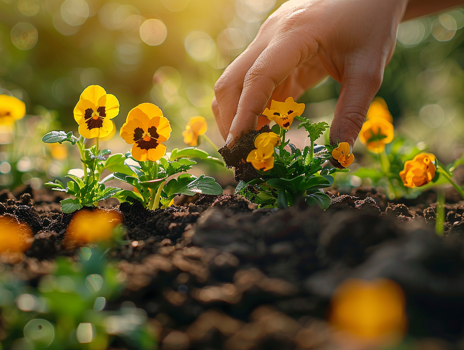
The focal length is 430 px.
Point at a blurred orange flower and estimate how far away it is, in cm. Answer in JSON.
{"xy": [370, 310], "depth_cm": 18.9}
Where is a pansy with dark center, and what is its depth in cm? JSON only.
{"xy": [146, 132], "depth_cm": 32.1}
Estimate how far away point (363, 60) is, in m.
0.362
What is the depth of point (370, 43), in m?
0.367
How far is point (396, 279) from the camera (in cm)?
19.9
